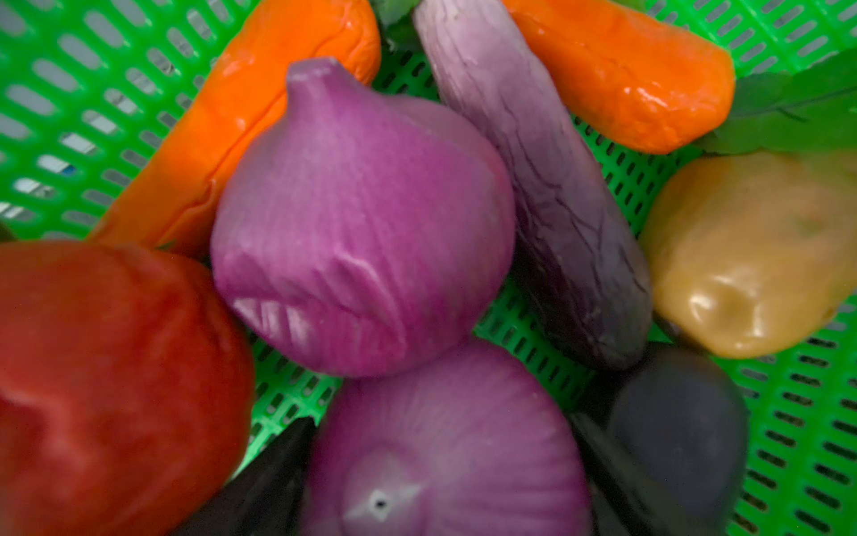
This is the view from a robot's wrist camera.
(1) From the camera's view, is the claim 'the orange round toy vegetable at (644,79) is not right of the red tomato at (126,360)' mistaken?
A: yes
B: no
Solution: A
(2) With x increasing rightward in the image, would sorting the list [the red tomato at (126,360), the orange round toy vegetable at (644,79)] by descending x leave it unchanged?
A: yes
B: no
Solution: B
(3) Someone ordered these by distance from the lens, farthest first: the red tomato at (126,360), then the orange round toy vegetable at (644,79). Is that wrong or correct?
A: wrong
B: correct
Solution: A
